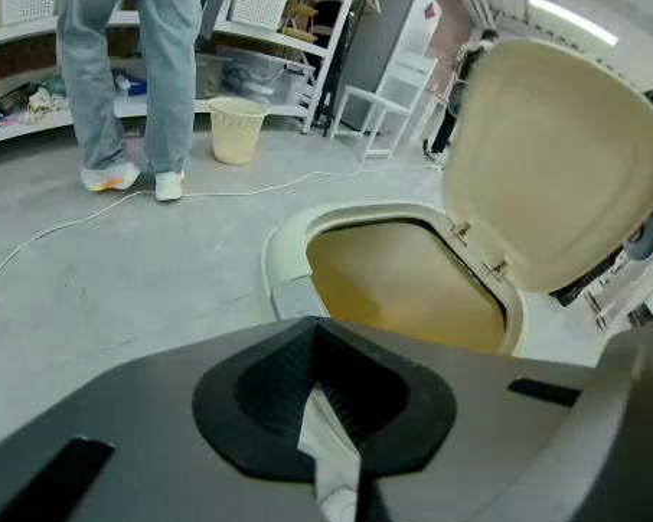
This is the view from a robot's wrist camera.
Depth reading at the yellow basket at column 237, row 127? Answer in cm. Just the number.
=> 74.9
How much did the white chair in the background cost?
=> I can't tell the chair's price from a photo.
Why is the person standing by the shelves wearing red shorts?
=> The person is actually wearing long light-blue jeans, not red shorts.
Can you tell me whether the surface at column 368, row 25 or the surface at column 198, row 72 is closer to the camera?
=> surface at column 198, row 72
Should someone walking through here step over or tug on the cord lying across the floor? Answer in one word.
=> Over
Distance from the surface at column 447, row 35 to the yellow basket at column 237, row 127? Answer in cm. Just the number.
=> 418.4
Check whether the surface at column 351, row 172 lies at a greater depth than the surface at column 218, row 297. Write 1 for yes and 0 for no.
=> 1
